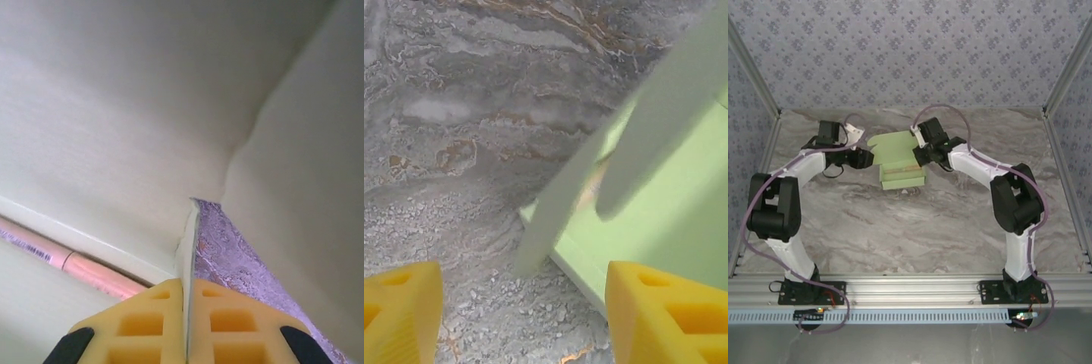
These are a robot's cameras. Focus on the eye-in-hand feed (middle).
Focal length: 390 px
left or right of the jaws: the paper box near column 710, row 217 right
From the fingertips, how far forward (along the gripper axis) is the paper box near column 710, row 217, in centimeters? 11 cm
